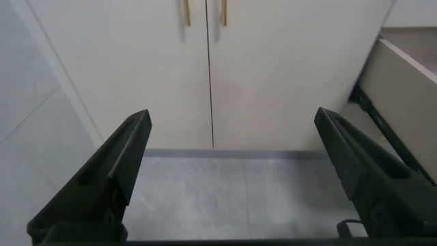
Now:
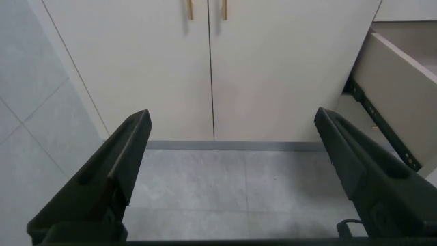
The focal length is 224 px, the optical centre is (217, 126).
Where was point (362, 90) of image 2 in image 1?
[369, 99]
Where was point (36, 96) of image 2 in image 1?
[24, 105]
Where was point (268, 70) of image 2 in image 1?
[270, 77]
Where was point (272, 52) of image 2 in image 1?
[274, 59]
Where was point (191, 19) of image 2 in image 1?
[188, 25]
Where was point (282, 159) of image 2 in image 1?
[284, 167]
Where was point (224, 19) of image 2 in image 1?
[224, 25]
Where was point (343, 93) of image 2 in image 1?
[349, 101]
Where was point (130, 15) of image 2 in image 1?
[124, 20]
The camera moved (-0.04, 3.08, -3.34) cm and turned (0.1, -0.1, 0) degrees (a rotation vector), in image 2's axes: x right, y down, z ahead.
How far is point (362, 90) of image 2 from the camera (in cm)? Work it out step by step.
Same point in image 1: (369, 99)
Lens distortion: small
With the camera's turn undone = (369, 99) rotated by (-0.1, 0.1, 0) degrees = (370, 99)
Parallax in y = 99 − 90 = 9 px, too small to triangulate
Estimated depth ≈ 64.0 cm
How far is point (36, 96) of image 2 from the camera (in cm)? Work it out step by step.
Same point in image 1: (24, 105)
Lens distortion: small
With the camera's turn undone = (24, 105) rotated by (-0.1, 0.1, 0) degrees = (25, 105)
Parallax in x = 25 − 36 = -11 px
Pixels from centre = 25 − 217 = -192 px
Depth = (focal length × move right − pixels from centre × move ahead) / parallax = (224 × (-0.04) − (-192) × (-3.34)) / (-11) = (-8.96 − 641.28) / (-11) = -650.24 / (-11) = 59.1 cm
